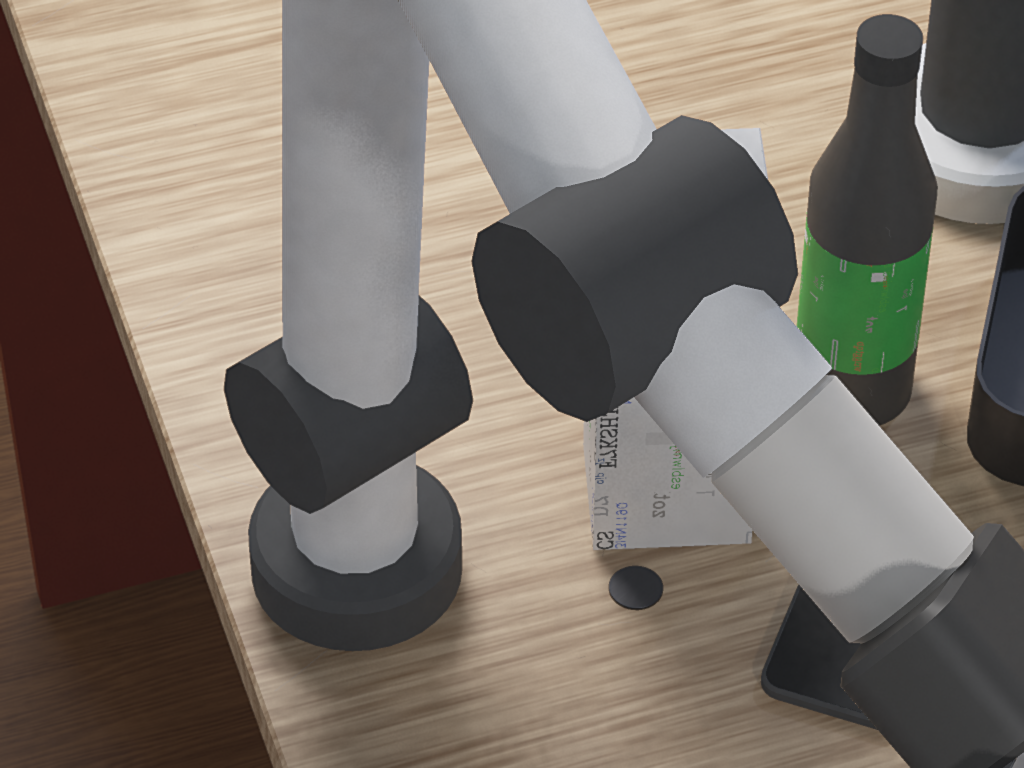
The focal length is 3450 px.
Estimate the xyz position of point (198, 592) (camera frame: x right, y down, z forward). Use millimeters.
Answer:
(-239, 159, 2624)

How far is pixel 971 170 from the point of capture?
5.802ft

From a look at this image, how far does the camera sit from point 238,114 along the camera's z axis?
1.85 metres

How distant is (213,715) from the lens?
2.54 metres

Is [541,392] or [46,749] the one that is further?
[46,749]

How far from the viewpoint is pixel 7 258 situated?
2340 millimetres

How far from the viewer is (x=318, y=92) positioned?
1.35 m

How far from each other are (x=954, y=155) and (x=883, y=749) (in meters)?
0.36

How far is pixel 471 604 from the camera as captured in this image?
1.62 meters

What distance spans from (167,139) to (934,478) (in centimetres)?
45.6

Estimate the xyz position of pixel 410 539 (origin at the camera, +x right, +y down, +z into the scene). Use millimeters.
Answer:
(-47, 72, 1594)

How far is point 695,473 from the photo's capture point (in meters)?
1.60

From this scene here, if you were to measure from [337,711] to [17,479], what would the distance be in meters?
1.17

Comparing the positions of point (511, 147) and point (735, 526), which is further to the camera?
point (735, 526)

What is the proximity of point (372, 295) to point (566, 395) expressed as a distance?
28.2 cm

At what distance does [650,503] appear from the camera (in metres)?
1.62

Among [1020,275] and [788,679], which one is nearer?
[788,679]
